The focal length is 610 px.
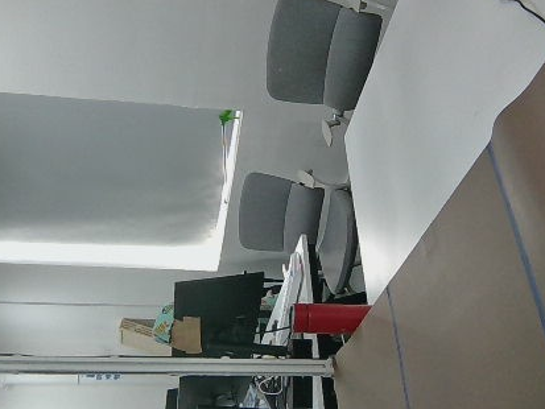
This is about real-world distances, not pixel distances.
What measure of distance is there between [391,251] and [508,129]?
0.68 metres

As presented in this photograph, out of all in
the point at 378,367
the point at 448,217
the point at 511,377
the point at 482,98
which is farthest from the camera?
the point at 378,367

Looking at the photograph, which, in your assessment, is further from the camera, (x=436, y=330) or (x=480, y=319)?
(x=436, y=330)

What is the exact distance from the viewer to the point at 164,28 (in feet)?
9.67

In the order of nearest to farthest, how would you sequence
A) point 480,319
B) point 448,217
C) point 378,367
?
point 480,319 → point 448,217 → point 378,367

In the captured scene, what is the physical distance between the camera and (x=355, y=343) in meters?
1.26

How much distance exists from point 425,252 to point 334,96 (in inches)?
65.57

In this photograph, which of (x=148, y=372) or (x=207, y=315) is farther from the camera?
(x=207, y=315)

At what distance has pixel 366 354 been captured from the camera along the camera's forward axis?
118.7cm

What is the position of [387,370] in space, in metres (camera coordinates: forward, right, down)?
(1.071, 0.203, 0.294)

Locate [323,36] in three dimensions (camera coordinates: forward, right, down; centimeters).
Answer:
(245.9, 20.7, -67.4)

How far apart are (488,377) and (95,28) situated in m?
2.66

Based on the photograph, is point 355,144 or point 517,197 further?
point 355,144

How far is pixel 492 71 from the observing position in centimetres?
97.5

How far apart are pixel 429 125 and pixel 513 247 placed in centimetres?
54.9

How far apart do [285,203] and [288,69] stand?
2.900 ft

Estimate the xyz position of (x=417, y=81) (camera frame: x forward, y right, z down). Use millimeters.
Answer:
(1273, 303, -257)

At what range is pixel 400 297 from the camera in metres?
1.03

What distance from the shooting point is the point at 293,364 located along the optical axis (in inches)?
54.04

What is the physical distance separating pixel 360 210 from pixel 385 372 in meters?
0.60

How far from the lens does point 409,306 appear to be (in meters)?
0.99

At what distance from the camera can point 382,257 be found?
1.43 meters

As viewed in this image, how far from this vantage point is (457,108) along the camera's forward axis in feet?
3.57
